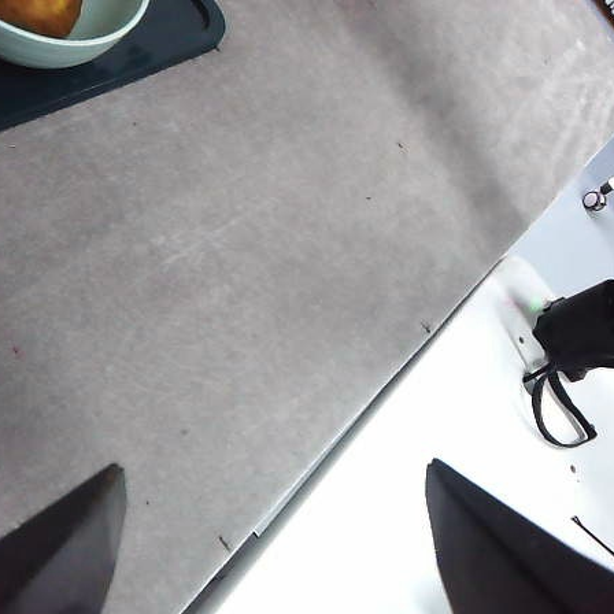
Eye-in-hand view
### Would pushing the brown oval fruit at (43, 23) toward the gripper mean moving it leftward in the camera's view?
No.

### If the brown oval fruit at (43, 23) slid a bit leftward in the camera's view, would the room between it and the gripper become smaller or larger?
Larger.

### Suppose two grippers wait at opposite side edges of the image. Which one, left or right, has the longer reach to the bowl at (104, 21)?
Right.

